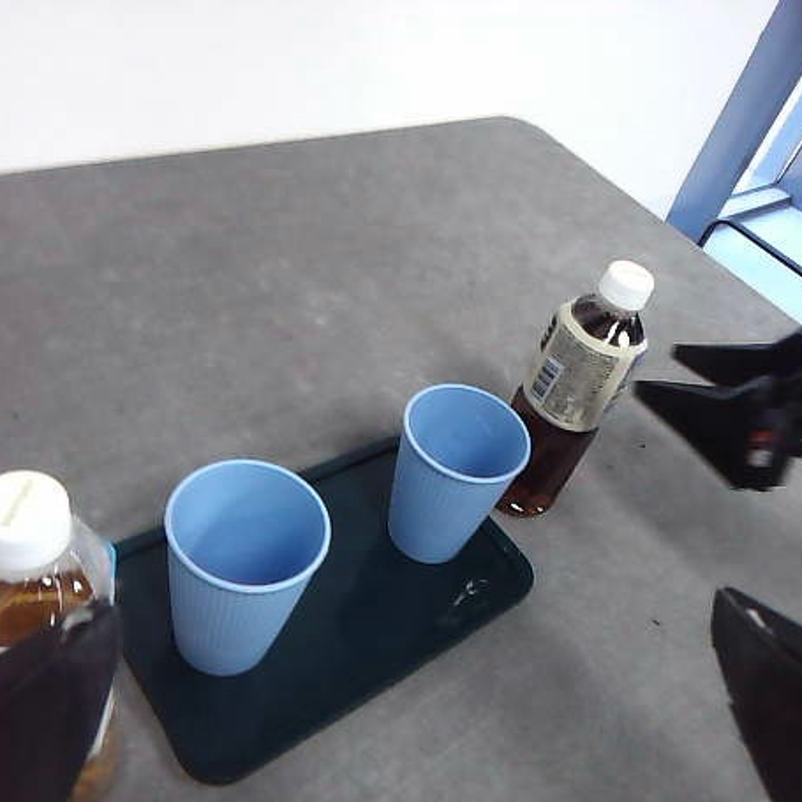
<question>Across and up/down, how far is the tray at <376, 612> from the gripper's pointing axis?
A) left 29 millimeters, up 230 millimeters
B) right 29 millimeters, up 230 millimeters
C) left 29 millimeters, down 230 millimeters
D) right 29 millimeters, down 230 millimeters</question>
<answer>C)</answer>
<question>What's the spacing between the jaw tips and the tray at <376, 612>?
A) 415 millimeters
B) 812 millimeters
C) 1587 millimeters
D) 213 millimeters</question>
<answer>A)</answer>
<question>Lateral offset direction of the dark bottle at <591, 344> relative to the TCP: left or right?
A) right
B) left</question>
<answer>A)</answer>
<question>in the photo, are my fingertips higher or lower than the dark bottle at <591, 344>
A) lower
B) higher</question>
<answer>A)</answer>
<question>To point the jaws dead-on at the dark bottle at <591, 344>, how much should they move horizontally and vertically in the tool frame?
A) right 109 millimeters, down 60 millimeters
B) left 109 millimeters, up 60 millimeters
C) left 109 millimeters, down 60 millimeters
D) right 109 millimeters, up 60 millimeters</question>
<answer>A)</answer>
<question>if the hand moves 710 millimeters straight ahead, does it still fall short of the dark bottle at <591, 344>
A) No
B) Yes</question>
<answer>A)</answer>
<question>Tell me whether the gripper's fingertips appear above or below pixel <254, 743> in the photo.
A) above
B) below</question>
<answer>A)</answer>
